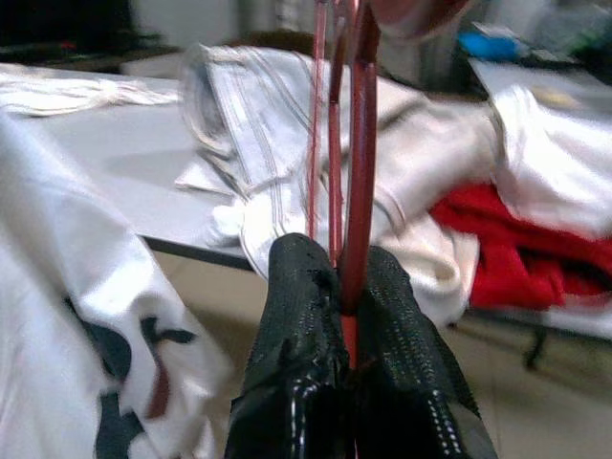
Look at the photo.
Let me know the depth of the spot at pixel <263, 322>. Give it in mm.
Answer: 67
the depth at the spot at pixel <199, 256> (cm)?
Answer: 35.8
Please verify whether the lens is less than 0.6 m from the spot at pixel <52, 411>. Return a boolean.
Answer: true
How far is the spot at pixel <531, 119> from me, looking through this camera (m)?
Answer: 0.327
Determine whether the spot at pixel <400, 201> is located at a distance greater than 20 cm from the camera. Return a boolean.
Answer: true
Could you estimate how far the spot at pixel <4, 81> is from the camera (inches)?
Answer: 28.5
